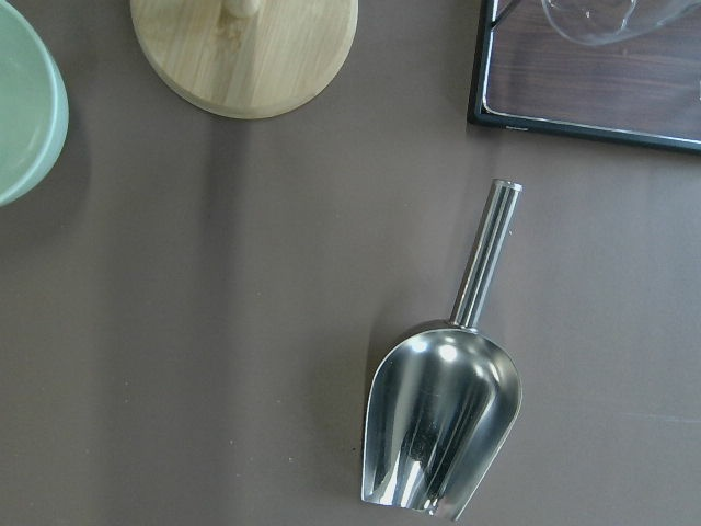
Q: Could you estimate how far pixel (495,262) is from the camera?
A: 31.4 centimetres
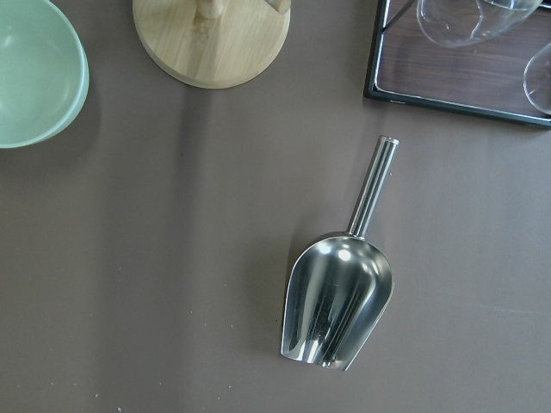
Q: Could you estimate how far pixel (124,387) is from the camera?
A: 40.2 centimetres
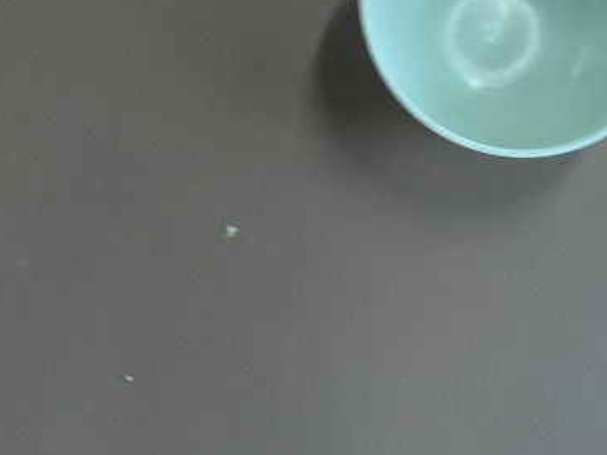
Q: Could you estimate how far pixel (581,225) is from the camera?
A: 35.6 centimetres
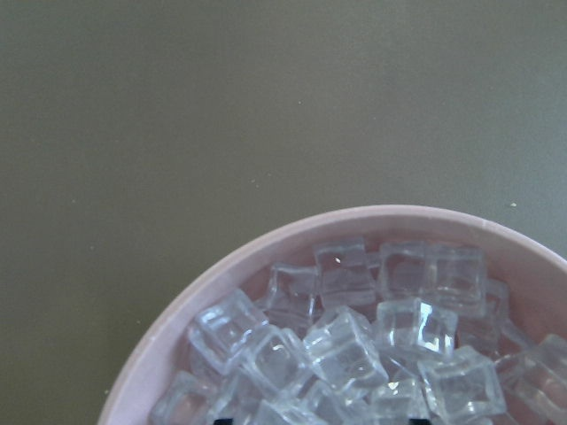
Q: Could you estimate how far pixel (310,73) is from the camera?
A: 24.1 centimetres
